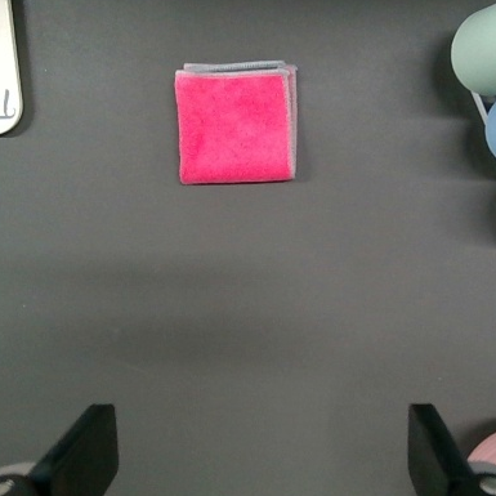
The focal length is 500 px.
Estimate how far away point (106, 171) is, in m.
0.545
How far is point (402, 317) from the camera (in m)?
0.566
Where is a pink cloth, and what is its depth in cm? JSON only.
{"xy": [237, 114], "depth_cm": 51.0}
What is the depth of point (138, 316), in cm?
57.9
